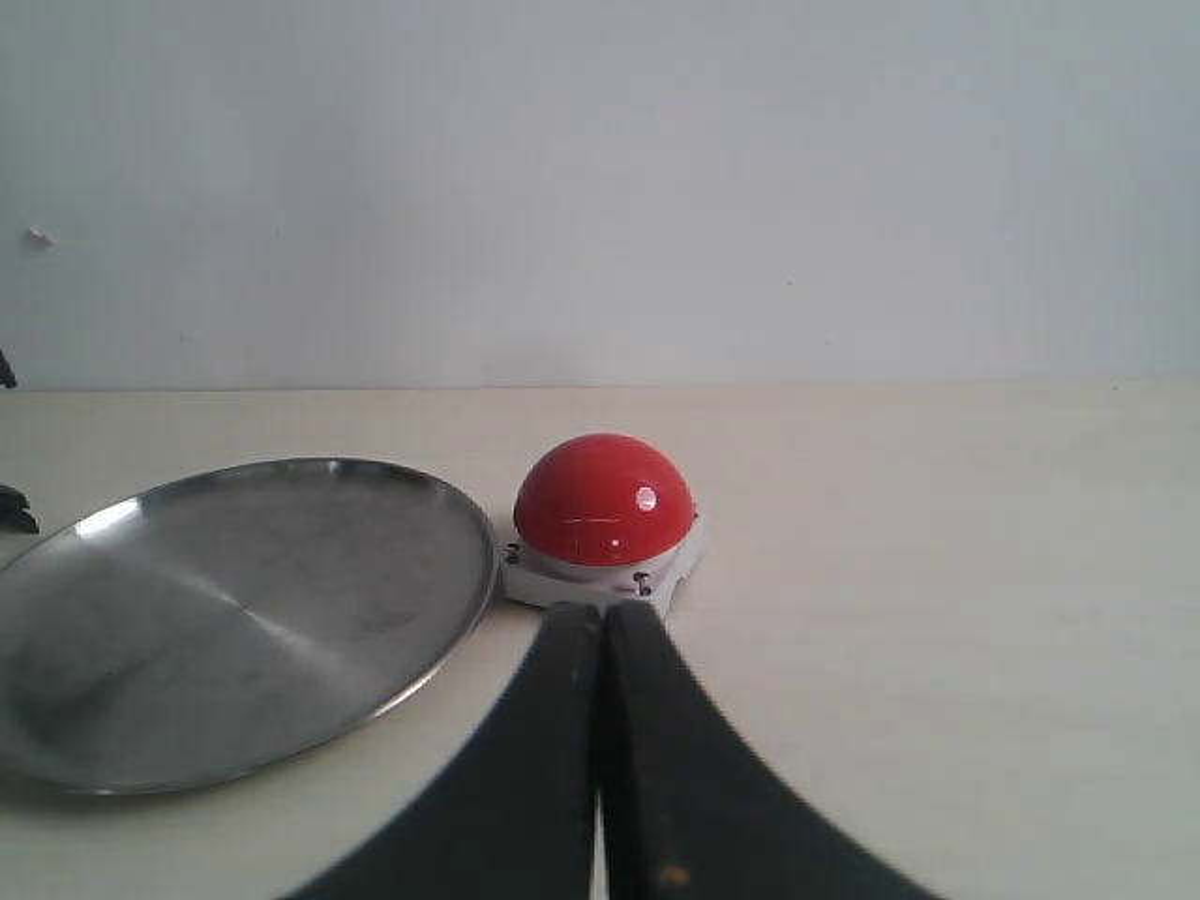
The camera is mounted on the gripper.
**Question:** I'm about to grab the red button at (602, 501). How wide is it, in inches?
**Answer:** about 3.5 in

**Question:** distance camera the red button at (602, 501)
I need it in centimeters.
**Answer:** about 45.0 cm

